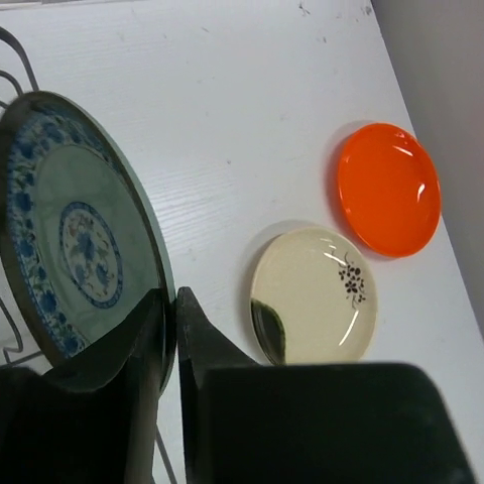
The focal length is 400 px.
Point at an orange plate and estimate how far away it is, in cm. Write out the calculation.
Position in the image: (387, 178)
Edge pixels: (378, 124), (400, 256)
Apparent span = sqrt((400 - 378)^2 + (256 - 124)^2) = 134 px
Real span ≈ 14.9 cm
Distance = focal length * real span / apparent span = 400 * 14.9 / 134 = 44.5 cm
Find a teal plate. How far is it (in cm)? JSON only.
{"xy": [80, 241], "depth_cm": 18.4}
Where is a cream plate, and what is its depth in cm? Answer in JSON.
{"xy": [314, 286], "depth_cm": 40.1}
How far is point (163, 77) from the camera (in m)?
0.37
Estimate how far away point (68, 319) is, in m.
0.20
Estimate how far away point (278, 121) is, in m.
0.41
